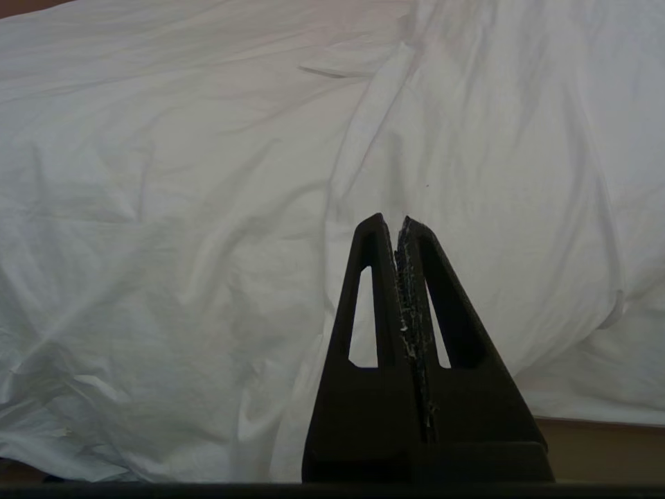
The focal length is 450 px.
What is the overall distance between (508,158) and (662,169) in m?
0.119

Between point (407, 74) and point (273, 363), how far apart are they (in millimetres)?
313

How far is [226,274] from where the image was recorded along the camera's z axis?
0.412m

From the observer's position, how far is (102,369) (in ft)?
1.427

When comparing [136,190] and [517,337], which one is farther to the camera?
[136,190]

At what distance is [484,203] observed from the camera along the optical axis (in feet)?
1.131

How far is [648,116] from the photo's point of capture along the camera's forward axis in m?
0.346

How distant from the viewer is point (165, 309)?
41.6 centimetres

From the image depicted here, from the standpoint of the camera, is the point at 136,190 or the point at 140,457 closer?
the point at 136,190

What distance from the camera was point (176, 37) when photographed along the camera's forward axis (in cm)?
75.5

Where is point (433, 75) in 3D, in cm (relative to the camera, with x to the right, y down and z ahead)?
(9.7, -16.6, 42.1)

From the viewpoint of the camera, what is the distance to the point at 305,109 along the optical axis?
473 millimetres

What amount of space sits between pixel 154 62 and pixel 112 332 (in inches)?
15.58

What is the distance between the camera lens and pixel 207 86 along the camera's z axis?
0.512m

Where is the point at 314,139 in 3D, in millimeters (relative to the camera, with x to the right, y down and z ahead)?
(-17, -108, 441)

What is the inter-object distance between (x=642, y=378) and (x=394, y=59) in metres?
0.449

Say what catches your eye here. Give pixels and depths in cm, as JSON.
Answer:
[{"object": "hanging duvet", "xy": [196, 208], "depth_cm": 41.8}]

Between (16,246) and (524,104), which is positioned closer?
(524,104)
